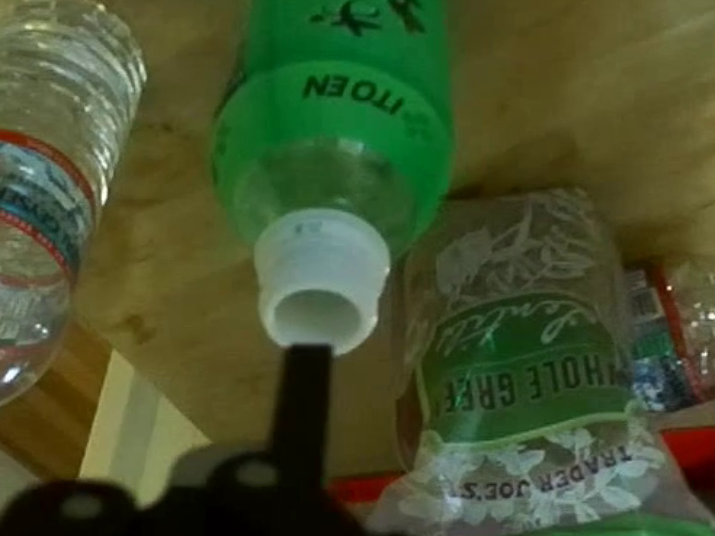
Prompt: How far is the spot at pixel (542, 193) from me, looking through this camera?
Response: The depth of the spot at pixel (542, 193) is 18.2 in.

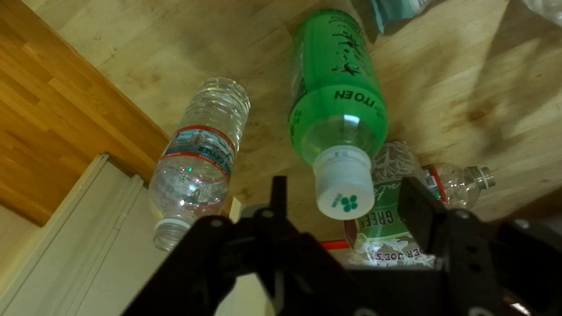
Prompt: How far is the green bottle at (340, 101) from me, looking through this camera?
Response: The depth of the green bottle at (340, 101) is 7.3 in.

